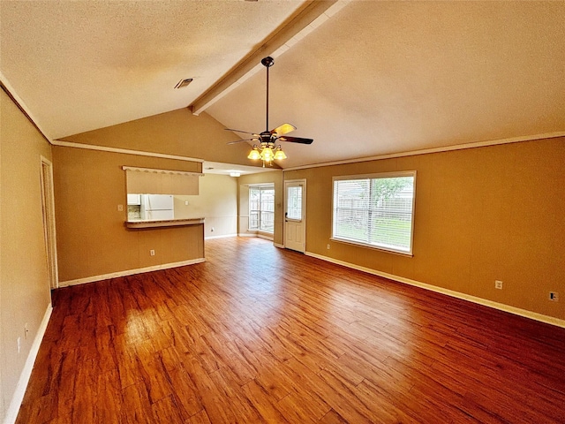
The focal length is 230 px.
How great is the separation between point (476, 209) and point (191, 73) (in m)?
4.39

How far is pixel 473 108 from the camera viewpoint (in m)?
2.84

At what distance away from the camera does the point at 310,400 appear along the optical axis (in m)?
1.82

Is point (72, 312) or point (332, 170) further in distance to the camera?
point (332, 170)

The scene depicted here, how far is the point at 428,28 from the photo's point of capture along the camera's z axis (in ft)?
6.85

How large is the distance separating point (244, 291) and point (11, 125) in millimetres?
3252

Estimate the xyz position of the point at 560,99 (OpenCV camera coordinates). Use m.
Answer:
(2.89, -1.17, 2.43)

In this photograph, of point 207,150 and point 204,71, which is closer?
point 204,71

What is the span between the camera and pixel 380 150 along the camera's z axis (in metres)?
4.43

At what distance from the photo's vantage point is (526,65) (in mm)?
2180

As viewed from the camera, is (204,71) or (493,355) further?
(204,71)

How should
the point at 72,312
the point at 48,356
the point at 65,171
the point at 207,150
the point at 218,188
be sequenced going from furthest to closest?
the point at 218,188 > the point at 207,150 > the point at 65,171 > the point at 72,312 > the point at 48,356

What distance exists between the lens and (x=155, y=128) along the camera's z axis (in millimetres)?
4688

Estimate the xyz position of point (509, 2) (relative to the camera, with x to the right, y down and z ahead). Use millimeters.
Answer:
(1704, -1571, 1750)

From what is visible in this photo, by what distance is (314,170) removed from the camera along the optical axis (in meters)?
6.11

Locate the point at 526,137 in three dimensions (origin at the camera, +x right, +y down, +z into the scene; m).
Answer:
(3.18, -0.97, 3.04)

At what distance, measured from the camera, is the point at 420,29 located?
6.93 ft

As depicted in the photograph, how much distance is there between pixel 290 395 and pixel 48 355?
2.40 meters

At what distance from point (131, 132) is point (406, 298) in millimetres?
5690

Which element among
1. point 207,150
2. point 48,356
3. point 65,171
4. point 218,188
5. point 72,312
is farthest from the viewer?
point 218,188

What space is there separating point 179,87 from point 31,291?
2901 mm

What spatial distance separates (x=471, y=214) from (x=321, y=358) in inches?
123

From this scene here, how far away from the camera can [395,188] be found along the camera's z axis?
4461 millimetres
